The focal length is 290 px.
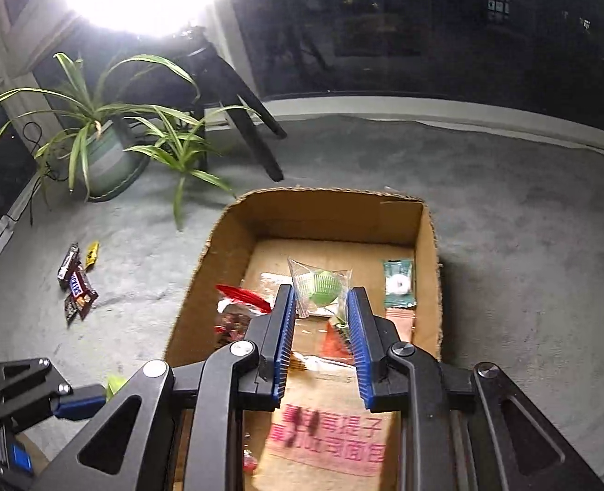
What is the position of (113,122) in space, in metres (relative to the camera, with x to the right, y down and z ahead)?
(-0.300, -0.185, 0.345)

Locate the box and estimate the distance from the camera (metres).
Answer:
(428, 263), 0.193 metres

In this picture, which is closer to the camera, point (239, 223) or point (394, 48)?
point (239, 223)

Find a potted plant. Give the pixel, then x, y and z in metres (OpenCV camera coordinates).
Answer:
[103,142], at (-0.318, -0.154, 0.350)

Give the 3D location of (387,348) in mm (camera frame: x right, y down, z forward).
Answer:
(25, 32, 80)

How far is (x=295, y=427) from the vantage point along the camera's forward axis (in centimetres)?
15.5

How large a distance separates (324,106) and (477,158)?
24.3cm

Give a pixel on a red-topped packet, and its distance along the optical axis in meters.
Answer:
(237,294), 0.194 meters

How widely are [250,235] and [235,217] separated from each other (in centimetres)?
2.9

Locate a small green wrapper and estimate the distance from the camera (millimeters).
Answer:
(399, 283), 227 millimeters

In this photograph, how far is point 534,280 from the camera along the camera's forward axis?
203mm

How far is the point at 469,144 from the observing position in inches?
12.55

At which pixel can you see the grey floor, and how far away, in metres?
(548, 253), 0.212 metres

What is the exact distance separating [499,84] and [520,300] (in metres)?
0.373

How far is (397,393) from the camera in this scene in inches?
2.59

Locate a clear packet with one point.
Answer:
[319,286]

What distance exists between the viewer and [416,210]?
8.50 inches

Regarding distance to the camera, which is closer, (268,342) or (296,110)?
(268,342)

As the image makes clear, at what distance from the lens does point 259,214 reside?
263mm

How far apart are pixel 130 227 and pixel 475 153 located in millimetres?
489

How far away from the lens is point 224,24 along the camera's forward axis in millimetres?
349

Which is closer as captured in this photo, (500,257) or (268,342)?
(268,342)

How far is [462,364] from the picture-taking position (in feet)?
0.615
